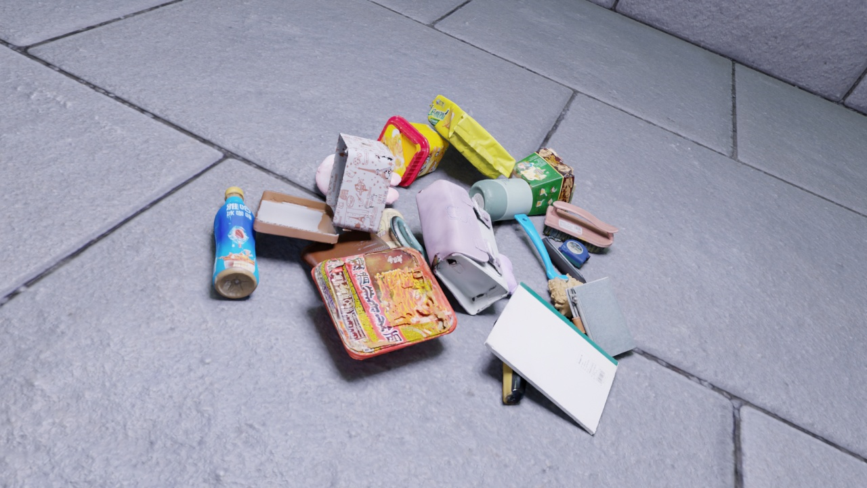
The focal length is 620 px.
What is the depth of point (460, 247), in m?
0.999
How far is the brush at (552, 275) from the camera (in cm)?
114.9
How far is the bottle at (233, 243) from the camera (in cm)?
96.9
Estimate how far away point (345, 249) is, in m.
0.975
